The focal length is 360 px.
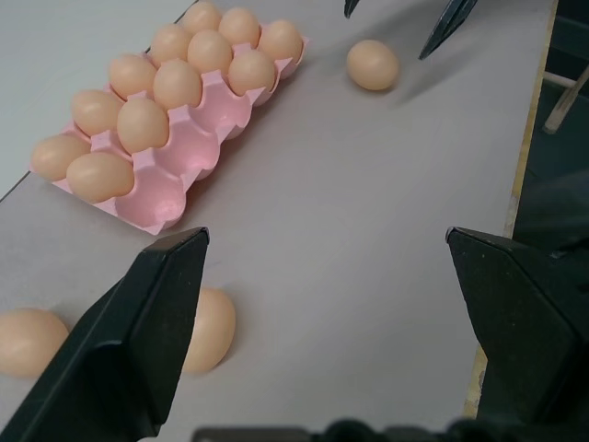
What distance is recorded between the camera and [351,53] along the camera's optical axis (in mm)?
308

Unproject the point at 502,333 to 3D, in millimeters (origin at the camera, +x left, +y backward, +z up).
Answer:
(-45, -77, -24)

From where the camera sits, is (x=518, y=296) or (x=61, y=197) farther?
(x=61, y=197)

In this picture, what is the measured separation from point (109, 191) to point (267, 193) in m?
0.11

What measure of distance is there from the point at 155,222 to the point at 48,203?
112 mm

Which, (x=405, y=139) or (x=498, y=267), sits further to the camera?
(x=405, y=139)

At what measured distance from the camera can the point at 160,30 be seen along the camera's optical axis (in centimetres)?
31.9

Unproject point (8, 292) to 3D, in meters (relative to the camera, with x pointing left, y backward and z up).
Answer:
(0.201, -0.252, -0.049)

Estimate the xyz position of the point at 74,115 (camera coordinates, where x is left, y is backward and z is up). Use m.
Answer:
(0.174, -0.284, 0.085)

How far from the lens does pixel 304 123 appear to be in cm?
30.6

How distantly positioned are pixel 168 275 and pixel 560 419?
0.08m

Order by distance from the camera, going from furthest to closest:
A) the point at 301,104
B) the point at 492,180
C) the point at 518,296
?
the point at 301,104
the point at 492,180
the point at 518,296

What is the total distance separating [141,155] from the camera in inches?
10.27

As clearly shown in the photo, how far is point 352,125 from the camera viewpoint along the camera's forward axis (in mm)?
299

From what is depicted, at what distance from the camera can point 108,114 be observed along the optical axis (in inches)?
11.14

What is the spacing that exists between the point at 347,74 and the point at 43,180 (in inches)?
11.11

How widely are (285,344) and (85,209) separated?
19.5cm

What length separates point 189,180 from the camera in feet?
0.82

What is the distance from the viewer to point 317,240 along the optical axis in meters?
0.25

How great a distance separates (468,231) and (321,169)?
190mm

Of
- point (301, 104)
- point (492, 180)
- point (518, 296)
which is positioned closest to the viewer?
point (518, 296)

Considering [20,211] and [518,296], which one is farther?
[20,211]

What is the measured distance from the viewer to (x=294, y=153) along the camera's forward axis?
291 mm
